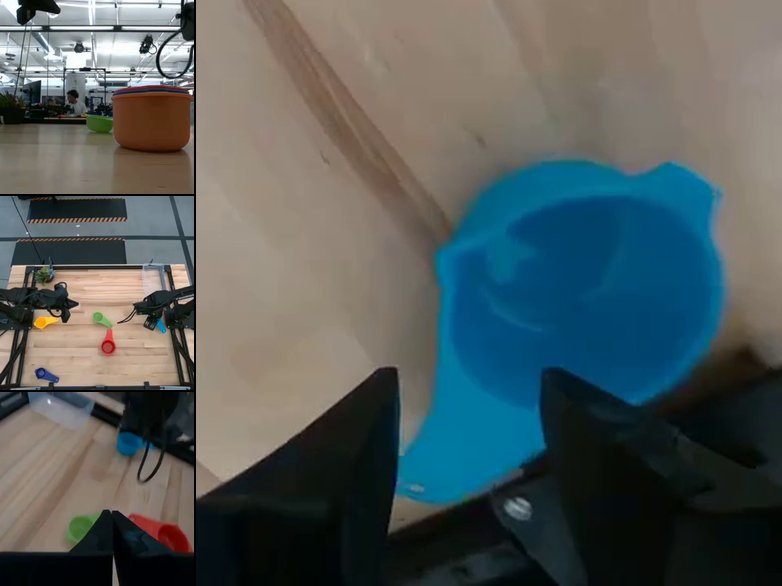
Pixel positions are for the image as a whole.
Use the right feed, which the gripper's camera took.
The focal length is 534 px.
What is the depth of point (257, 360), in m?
0.193
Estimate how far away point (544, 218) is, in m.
0.160
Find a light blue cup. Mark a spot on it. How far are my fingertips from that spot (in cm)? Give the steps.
Where the fingertips would meet: pixel (478, 386), depth ≈ 10.9 cm
Light blue cup: pixel (586, 286), depth ≈ 17.0 cm
Ahead = object depth − fingertip depth = 17.0 − 10.9 = 6.1 cm
Right of the fingertips ≈ 4.0 cm
Down from the fingertips ≈ -2.2 cm
Straight-line distance = √(ahead² + right² + down²) = √(6.1² + 4.0² + (-2.2)²) = 7.6 cm
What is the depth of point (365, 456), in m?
0.070
